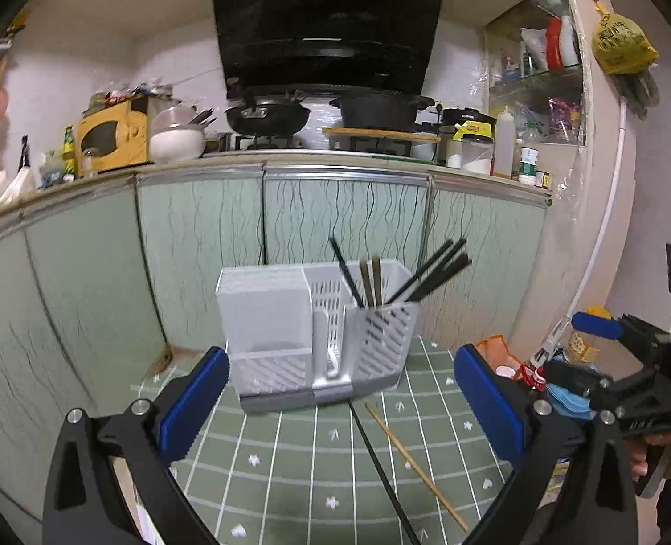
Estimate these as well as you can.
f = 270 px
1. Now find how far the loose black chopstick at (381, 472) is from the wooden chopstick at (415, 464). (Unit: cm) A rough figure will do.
About 4 cm.
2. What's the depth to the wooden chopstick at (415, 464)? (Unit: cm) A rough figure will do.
About 27 cm.
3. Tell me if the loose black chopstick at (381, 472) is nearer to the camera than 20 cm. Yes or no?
No.
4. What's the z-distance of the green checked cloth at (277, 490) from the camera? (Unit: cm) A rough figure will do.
About 23 cm.
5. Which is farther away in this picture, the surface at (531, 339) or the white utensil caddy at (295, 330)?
The surface at (531, 339).
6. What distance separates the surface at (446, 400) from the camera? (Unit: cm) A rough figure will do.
About 37 cm.
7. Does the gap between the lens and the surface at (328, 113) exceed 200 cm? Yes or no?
No.
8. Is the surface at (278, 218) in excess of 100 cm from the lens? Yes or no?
No.
